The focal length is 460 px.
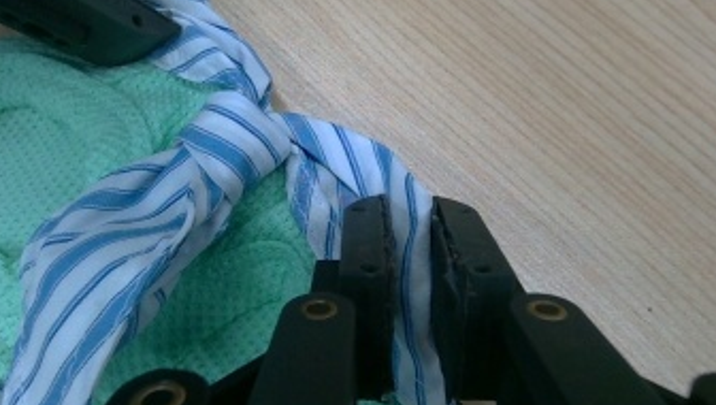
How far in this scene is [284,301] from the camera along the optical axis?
0.092 meters

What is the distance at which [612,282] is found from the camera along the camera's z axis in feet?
0.353

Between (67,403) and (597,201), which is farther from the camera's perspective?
(597,201)

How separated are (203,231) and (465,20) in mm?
90

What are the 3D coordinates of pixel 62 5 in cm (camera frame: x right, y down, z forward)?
(-6.7, -4.5, 10.6)

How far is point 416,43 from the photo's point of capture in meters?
0.127

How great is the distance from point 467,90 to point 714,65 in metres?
0.063

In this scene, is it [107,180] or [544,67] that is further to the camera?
[544,67]

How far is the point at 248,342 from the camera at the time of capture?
0.089 metres

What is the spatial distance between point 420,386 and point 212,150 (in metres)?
0.059

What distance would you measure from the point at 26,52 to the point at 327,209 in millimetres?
93

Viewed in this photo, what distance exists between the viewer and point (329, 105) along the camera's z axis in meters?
0.125

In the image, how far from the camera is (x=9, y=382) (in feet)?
0.248

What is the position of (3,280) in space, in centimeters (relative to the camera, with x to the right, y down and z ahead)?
(-8.7, 1.9, 11.4)

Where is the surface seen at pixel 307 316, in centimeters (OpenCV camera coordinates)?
(-0.7, 1.6, 6.5)

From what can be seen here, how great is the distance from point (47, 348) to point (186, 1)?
0.090 m

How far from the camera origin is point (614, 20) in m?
0.122

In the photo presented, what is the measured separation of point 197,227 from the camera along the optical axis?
0.082m

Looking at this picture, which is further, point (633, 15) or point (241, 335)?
point (633, 15)

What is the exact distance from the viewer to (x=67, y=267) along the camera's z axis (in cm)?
7.6

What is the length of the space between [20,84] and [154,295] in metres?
0.082
